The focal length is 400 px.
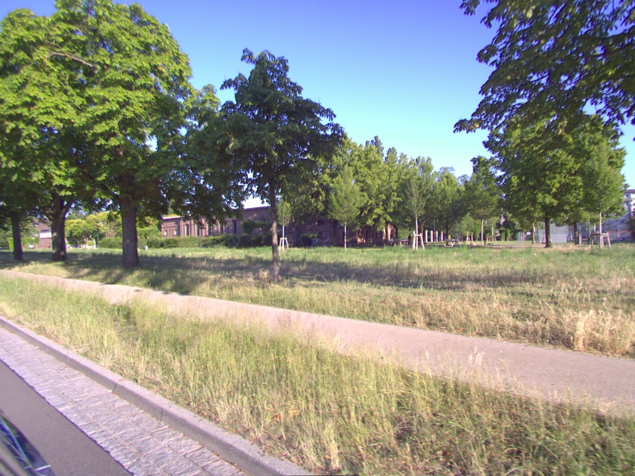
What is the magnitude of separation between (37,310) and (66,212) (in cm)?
1934

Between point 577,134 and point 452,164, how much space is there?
41.8 meters

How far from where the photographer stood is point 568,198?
1050 inches

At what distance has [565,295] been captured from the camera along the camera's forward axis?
20.4 feet

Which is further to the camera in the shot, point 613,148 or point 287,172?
point 613,148

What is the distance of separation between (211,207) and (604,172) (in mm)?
20350

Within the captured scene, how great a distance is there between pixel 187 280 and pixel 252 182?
3.47 metres

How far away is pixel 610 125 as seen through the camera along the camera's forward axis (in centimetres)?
886

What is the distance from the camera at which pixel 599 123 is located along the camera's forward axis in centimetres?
893

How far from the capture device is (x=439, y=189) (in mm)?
42640

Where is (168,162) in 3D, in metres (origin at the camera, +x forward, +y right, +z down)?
(14.29, -5.34, -2.62)

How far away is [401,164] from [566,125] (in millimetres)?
28899

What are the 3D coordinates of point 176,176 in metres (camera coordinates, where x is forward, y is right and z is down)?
(13.98, -4.96, -2.10)

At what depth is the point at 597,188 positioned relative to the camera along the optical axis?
2116cm

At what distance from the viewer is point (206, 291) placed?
944 cm

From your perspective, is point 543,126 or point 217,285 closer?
point 543,126

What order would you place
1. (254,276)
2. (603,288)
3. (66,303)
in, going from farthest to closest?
(254,276) → (66,303) → (603,288)

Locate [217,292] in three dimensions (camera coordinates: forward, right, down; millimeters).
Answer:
(9390, -2350, 1252)

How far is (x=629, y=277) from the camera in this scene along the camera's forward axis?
8.45 m

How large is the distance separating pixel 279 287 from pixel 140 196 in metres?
14.6

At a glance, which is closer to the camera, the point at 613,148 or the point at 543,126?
the point at 543,126

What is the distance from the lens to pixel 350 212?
33.8m

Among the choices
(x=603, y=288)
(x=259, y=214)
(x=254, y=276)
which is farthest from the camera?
(x=259, y=214)
